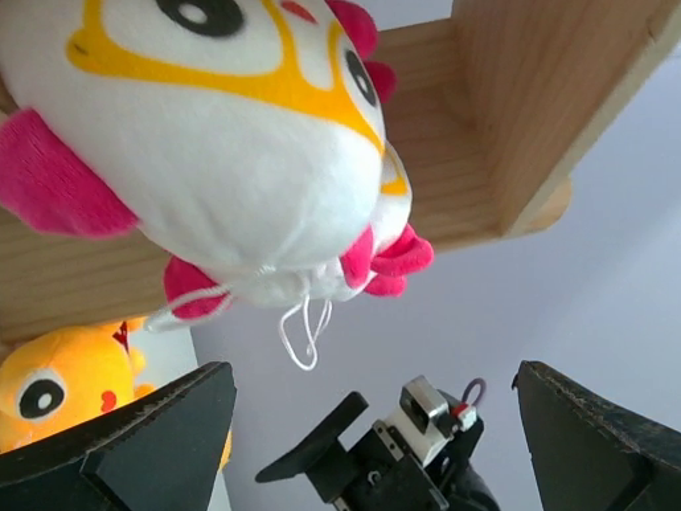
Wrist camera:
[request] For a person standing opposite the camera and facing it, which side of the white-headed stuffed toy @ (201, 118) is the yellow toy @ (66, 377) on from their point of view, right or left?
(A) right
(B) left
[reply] (A) right
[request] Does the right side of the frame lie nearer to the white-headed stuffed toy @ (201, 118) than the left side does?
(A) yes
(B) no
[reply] (B) no
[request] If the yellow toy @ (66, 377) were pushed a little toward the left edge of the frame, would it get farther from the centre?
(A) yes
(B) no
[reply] (A) yes
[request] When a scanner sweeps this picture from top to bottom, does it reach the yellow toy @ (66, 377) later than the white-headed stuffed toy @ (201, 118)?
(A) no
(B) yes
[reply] (B) yes
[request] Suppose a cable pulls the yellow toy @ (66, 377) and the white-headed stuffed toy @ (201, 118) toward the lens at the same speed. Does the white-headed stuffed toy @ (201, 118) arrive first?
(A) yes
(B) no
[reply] (A) yes
